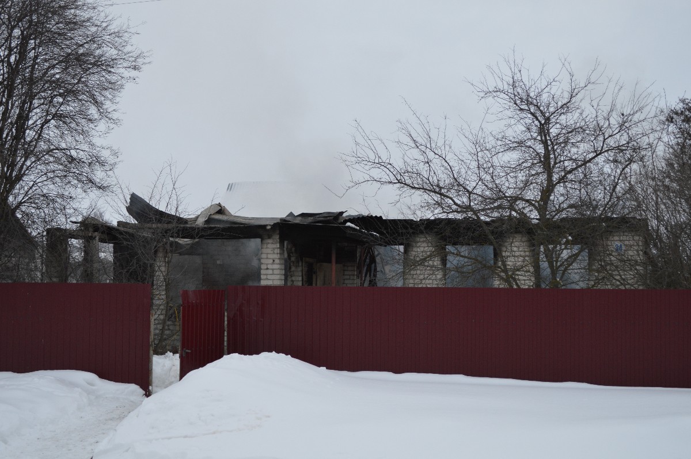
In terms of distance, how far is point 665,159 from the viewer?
46.2 ft

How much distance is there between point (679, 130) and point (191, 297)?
17034mm

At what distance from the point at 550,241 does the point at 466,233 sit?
184 cm

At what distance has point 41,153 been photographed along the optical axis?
1144 cm

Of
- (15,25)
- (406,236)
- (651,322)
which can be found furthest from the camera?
(406,236)

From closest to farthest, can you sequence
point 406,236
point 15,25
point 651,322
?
point 651,322 < point 15,25 < point 406,236

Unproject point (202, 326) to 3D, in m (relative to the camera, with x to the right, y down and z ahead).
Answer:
(-2.45, 1.67, 9.39)

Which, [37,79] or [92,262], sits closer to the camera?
[37,79]

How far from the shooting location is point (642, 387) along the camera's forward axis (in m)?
8.93

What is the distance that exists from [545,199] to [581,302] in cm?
306

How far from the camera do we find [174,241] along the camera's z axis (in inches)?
554

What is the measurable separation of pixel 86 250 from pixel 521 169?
11403mm

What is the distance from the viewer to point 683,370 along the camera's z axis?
29.5 feet

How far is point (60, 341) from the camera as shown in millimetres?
9242

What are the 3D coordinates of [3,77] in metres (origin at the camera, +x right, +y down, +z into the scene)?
(-7.03, -3.14, 11.23)

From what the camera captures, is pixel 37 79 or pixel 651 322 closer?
pixel 651 322

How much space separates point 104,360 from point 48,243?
5.74 metres

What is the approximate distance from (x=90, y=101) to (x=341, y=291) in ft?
23.4

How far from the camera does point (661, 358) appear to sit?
905 cm

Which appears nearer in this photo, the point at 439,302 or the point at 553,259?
the point at 439,302

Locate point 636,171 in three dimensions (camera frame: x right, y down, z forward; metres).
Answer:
(6.93, -1.38, 13.02)

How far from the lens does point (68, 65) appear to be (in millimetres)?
11570

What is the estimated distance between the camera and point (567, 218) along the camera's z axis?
11.5m
